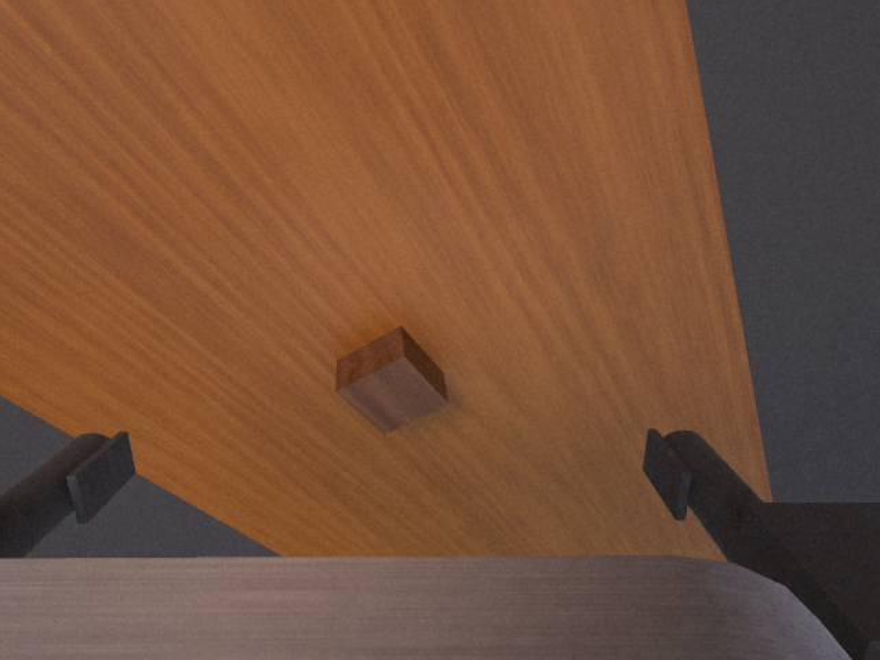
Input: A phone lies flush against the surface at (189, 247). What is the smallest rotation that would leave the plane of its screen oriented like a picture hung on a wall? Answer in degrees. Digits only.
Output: 90
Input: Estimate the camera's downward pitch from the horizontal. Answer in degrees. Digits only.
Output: 49
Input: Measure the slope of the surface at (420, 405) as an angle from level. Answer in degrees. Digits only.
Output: 0
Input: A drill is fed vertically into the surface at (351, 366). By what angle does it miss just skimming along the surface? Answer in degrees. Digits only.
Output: 0
